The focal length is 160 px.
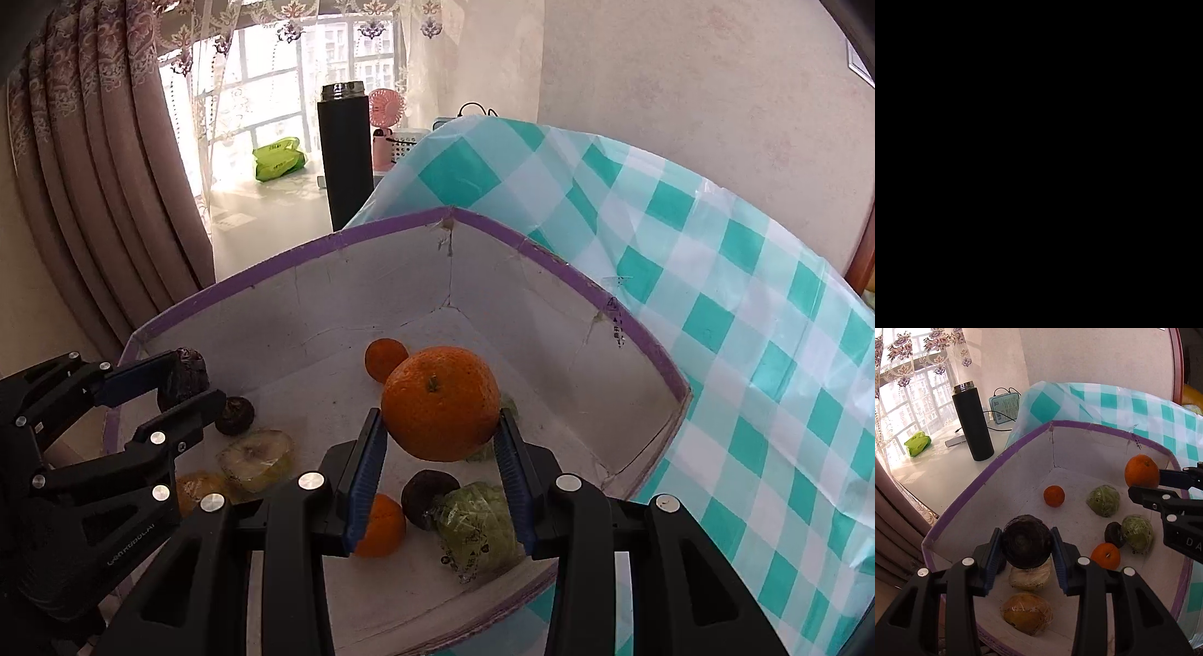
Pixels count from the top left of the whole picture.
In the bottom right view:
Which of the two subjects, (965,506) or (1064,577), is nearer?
(1064,577)

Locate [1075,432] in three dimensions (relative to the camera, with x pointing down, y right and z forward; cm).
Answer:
(-11.6, 7.3, 28.5)

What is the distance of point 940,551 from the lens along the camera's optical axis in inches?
5.79

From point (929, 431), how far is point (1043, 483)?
39.53 inches

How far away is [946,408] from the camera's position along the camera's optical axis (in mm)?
881

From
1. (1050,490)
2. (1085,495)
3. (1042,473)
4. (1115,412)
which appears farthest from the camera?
(1115,412)

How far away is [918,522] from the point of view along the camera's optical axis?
20.09 inches

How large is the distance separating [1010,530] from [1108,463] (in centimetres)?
26.3

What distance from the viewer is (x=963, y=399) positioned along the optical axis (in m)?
0.284

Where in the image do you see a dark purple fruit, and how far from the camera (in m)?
[1025,545], 0.103 m

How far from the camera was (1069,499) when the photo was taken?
0.297 metres

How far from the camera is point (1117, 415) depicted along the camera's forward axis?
41.9cm

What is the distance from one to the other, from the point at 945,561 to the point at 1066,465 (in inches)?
11.80

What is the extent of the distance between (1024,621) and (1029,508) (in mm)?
202

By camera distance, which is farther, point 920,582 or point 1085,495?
point 1085,495

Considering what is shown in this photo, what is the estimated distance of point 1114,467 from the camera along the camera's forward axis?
0.952ft

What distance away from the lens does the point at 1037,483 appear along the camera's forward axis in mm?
320

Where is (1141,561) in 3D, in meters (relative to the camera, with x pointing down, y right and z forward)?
(0.109, 0.167, 0.191)
